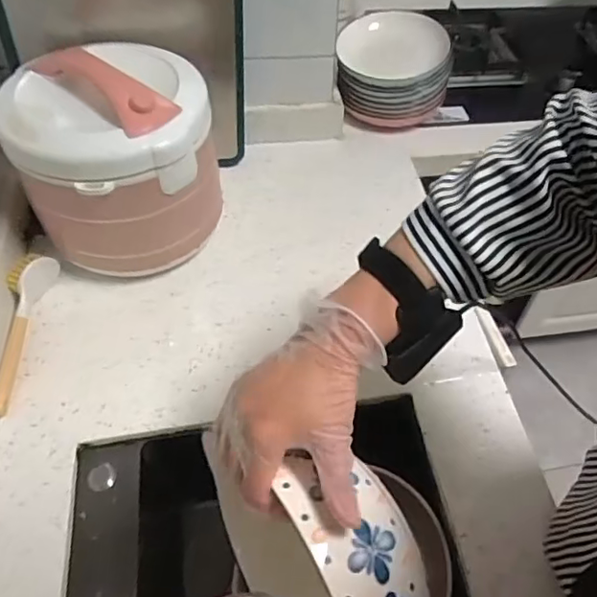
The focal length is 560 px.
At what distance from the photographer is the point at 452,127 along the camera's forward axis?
972 mm

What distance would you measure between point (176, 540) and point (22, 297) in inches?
14.55

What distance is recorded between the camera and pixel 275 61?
2.785 ft

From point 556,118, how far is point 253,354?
437 millimetres

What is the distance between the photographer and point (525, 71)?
1.060m

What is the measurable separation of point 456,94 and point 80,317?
76.4 centimetres

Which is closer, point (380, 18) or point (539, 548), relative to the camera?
point (539, 548)

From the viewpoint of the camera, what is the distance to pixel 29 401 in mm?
648

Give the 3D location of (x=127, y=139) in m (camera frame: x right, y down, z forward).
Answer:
(-0.171, -0.162, 0.584)

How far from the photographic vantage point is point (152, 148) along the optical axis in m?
0.593

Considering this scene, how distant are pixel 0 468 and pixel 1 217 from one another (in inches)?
12.57

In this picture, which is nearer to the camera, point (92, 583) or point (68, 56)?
point (92, 583)

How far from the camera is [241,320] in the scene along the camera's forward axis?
2.356 feet

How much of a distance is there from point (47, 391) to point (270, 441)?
390 millimetres

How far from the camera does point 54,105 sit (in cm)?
62.1

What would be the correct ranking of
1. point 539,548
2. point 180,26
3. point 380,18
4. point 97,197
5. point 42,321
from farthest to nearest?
point 380,18
point 180,26
point 42,321
point 97,197
point 539,548

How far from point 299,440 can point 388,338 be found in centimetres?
9.3

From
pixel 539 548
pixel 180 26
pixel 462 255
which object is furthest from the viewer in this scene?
pixel 180 26

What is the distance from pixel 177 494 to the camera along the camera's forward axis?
77.5 cm

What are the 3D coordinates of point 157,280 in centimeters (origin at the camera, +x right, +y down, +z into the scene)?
(-18.2, -2.5, 75.2)

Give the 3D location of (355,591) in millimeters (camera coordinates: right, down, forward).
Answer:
(37, 182, 349)

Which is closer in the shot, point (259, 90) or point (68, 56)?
point (68, 56)

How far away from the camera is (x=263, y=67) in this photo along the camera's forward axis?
85.4cm
